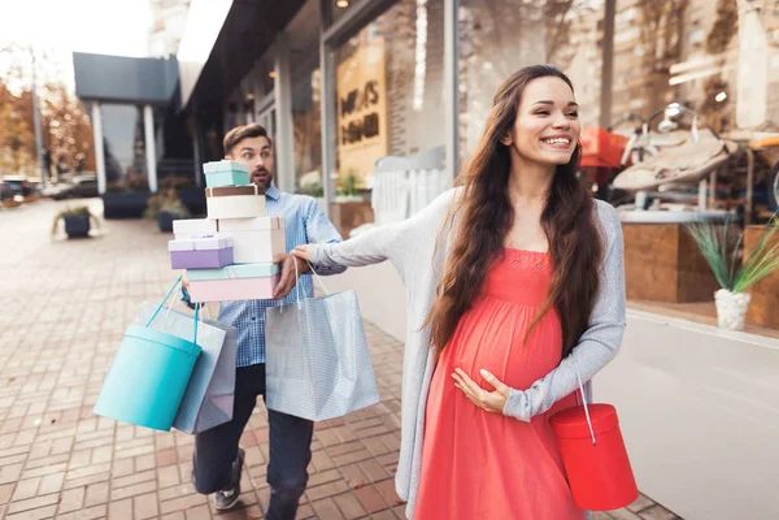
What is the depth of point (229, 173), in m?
1.86
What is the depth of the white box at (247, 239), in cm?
184.8
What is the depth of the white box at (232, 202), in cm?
182.6
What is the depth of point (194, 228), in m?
1.83
